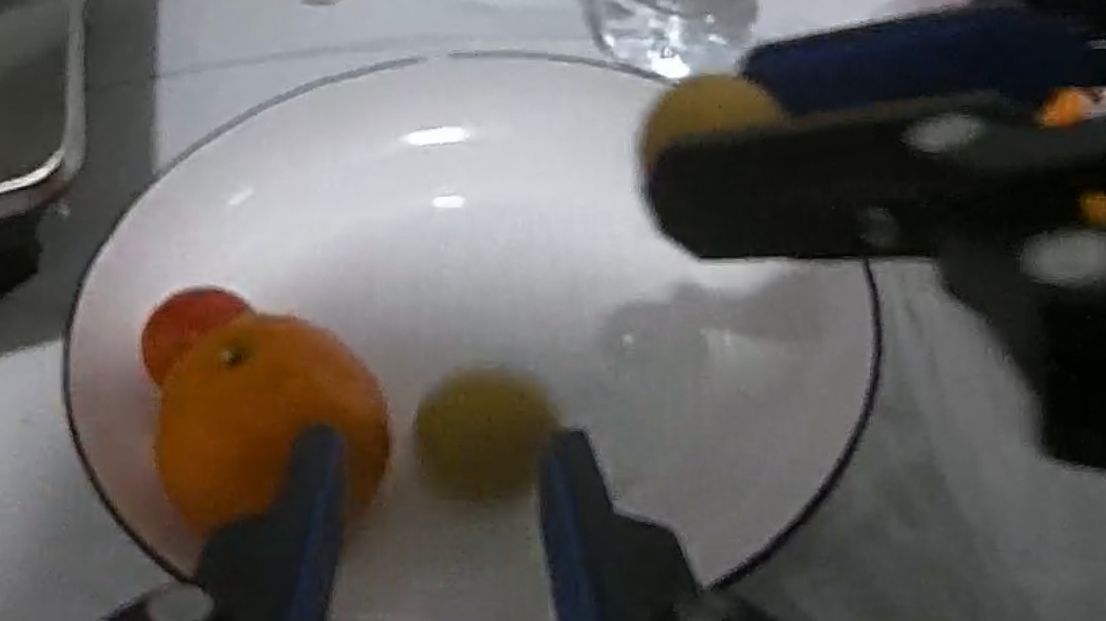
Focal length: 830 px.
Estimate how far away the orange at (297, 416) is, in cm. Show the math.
Actual span ≈ 4.1 cm
Edge pixels: (156, 431), (385, 407)
Span in the image = √((385 - 156)² + (431 - 407)²) = 230 px
Distance from the camera = focal length · actual span / span in the image = 830 · 4.1 / 230 = 14.8 cm
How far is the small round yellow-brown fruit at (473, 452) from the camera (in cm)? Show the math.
Actual span ≈ 2.9 cm
Edge pixels: (453, 498), (509, 371)
Span in the image = √((509 - 453)² + (498 - 371)²) = 139 px
Distance from the camera = focal length · actual span / span in the image = 830 · 2.9 / 139 = 17.3 cm
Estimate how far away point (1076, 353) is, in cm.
4.7
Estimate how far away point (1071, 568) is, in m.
0.128
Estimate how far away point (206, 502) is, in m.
0.133
